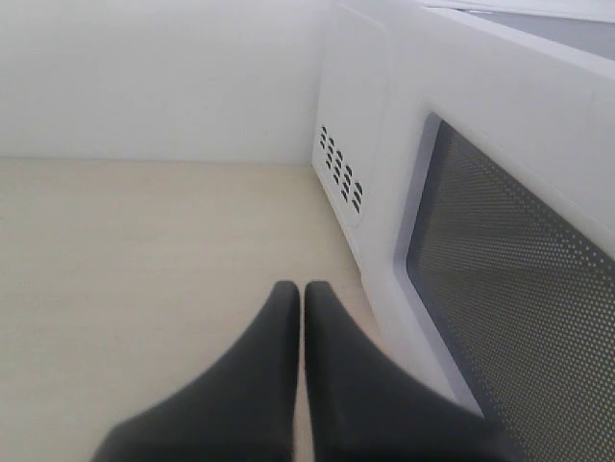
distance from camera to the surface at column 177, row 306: 413 mm
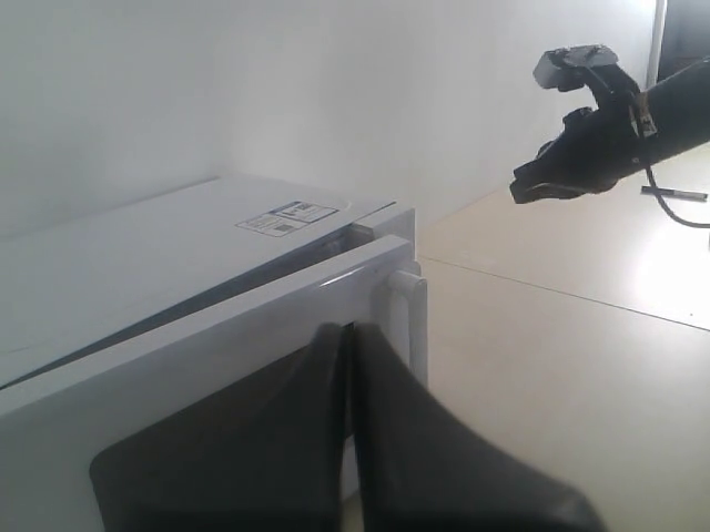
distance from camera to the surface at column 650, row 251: 1016 mm
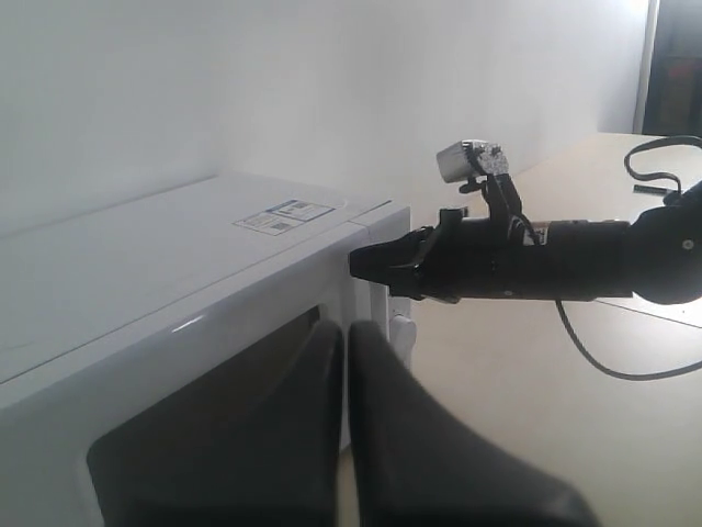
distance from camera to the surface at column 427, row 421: 73 mm
